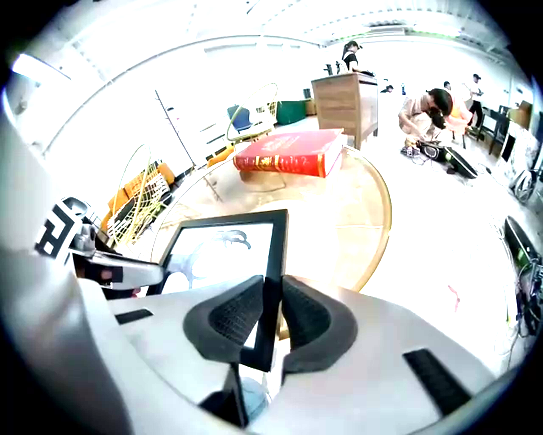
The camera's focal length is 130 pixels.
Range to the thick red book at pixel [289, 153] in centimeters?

25

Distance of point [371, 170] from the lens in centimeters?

22

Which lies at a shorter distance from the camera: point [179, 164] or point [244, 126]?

point [244, 126]

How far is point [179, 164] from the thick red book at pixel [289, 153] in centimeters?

316

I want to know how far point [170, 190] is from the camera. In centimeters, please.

212

